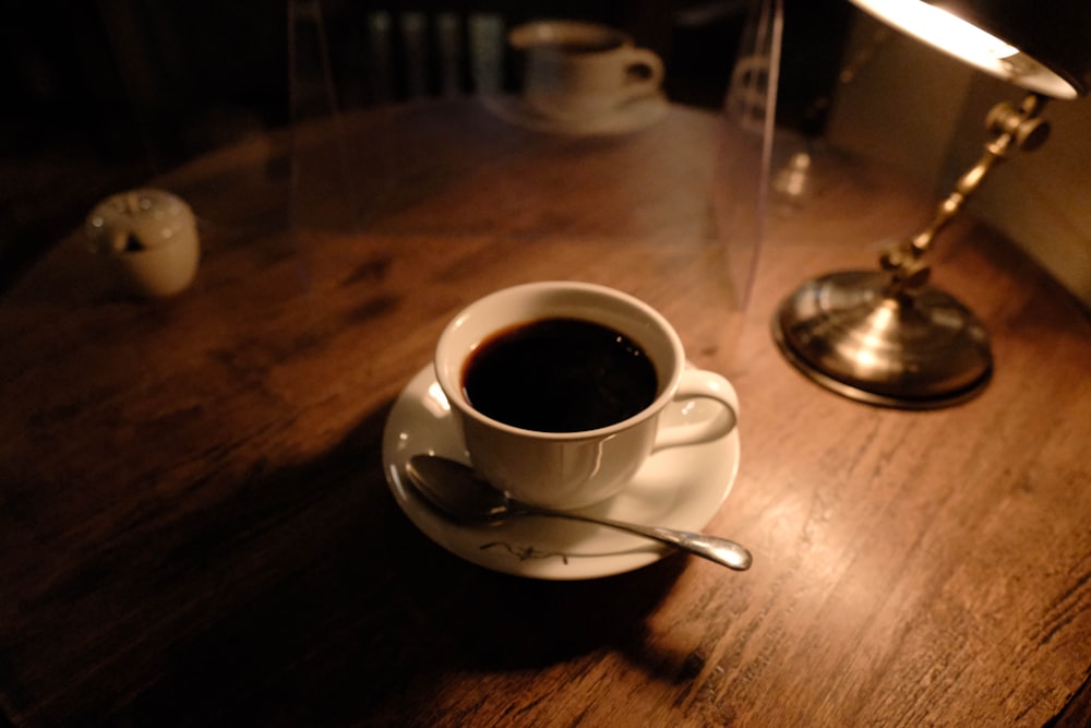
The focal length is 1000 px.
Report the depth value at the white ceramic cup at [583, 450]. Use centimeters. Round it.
about 34 cm

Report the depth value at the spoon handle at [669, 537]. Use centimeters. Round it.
about 35 cm

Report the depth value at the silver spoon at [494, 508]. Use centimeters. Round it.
about 37 cm

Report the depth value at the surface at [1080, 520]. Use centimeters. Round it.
about 40 cm

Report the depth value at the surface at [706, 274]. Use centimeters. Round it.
about 54 cm

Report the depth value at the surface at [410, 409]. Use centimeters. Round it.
about 42 cm

